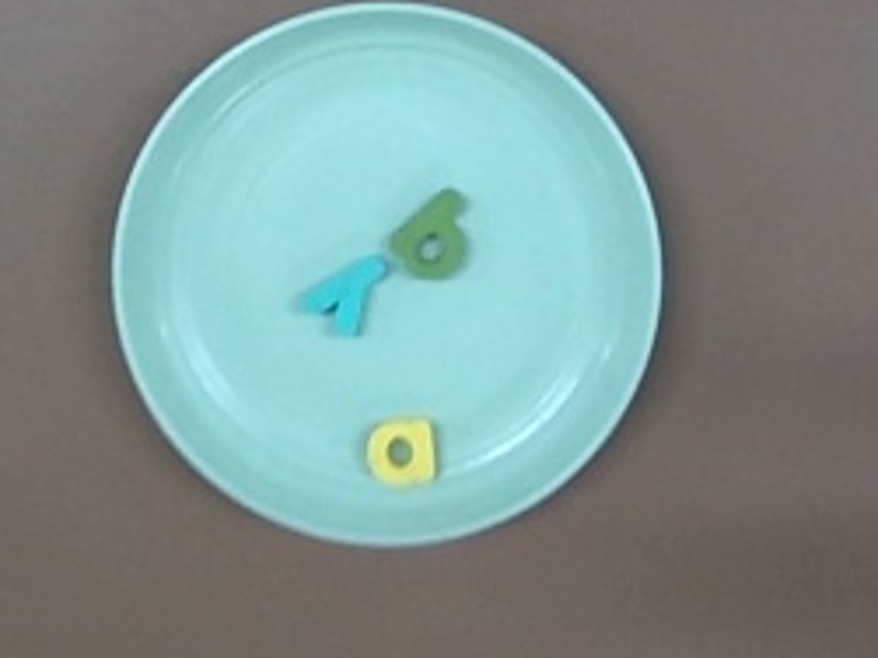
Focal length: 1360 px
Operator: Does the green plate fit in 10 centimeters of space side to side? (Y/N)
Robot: N
